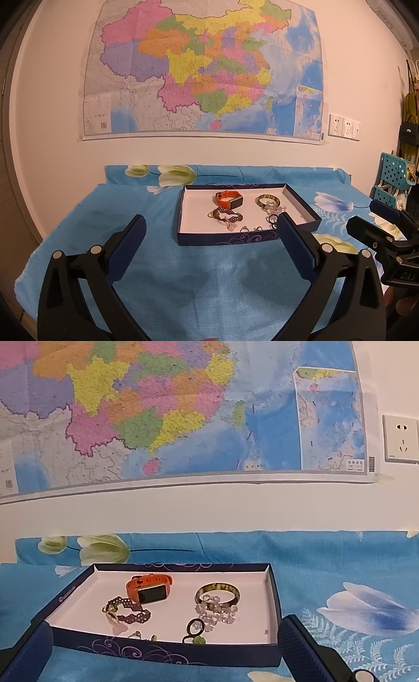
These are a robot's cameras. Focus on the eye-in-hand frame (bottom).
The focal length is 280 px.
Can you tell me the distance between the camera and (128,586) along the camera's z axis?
0.392 metres

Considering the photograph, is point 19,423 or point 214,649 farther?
point 19,423

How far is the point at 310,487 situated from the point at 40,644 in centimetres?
48.8

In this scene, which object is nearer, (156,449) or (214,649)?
(214,649)

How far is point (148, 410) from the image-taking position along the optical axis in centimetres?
48.7

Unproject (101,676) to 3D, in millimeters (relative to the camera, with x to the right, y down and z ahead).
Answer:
(-106, 168, 231)

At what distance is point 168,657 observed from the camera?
0.830 feet

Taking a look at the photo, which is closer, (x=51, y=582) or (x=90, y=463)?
(x=51, y=582)

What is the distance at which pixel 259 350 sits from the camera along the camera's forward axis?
0.438 metres

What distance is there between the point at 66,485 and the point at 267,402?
1.445ft

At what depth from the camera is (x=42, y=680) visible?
21.3cm

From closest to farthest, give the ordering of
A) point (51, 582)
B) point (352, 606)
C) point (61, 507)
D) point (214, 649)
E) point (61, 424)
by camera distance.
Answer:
point (214, 649), point (352, 606), point (51, 582), point (61, 424), point (61, 507)

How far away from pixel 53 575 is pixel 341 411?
2.045 ft

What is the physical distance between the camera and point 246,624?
12.54 inches

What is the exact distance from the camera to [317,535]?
0.493 metres

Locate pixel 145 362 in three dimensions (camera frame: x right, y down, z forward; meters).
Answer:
(-0.108, -0.286, 0.462)

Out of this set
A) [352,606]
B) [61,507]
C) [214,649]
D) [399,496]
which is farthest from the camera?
[61,507]

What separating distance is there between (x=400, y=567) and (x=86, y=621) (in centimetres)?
54.1

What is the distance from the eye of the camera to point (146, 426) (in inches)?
19.50

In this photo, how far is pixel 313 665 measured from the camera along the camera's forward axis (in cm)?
7.6

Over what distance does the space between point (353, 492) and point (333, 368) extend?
231 mm

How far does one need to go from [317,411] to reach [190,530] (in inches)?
12.99

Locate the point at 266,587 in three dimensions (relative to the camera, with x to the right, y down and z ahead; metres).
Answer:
(0.087, 0.111, 0.397)
